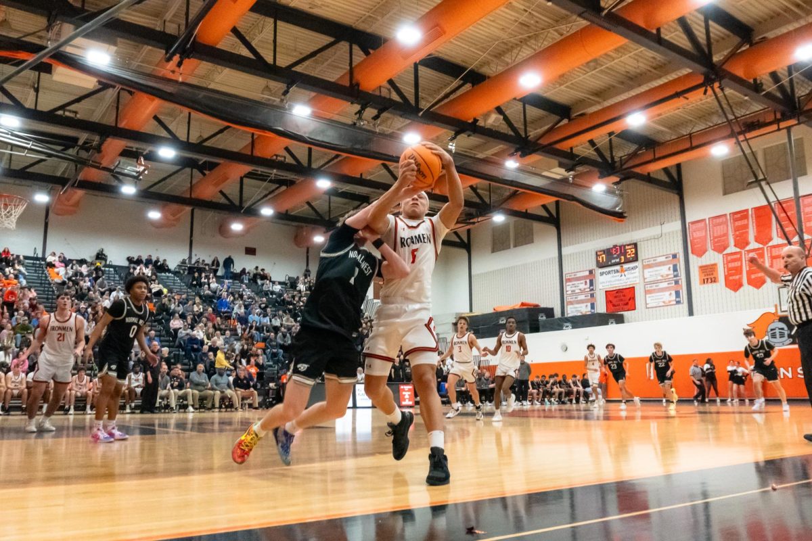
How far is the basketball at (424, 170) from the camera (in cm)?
375.0
